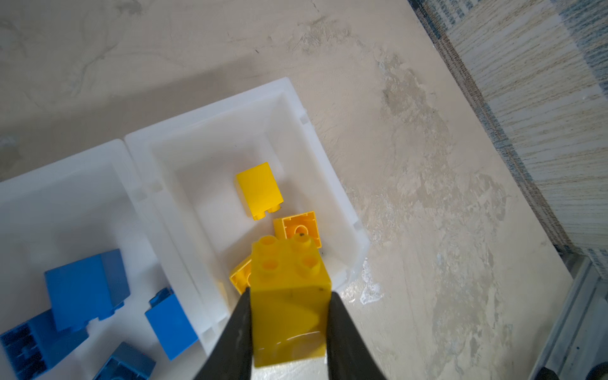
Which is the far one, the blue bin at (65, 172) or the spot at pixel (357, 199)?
spot at pixel (357, 199)
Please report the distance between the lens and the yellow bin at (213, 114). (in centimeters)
14.6
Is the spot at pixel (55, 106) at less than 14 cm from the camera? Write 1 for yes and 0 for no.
0
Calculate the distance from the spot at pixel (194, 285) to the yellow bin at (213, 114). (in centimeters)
10.4
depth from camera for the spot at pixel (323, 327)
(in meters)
0.084
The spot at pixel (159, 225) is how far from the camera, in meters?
0.129
